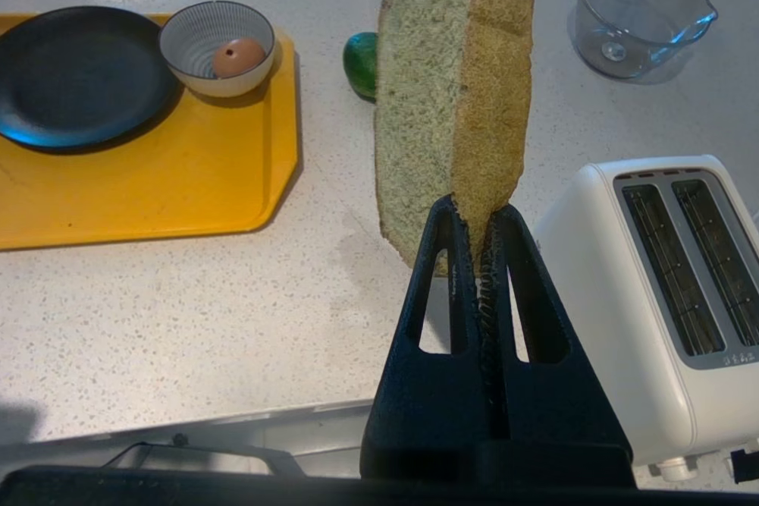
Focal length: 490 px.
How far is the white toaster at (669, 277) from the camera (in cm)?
33.7
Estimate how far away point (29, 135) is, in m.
0.498
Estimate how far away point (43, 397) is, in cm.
41.0
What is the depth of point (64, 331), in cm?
43.5
